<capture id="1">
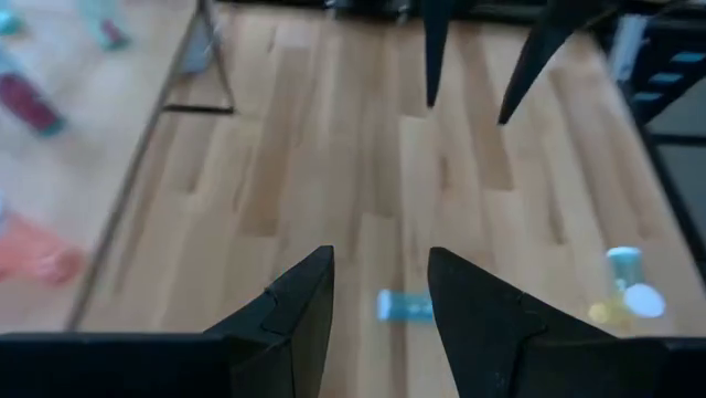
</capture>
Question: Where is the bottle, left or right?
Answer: Left

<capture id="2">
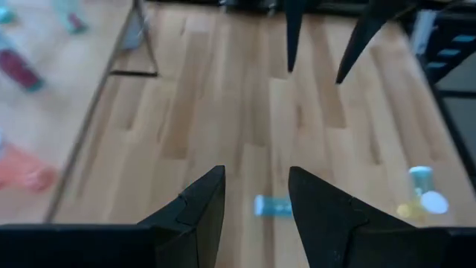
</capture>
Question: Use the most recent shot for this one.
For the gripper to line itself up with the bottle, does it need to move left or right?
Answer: Left

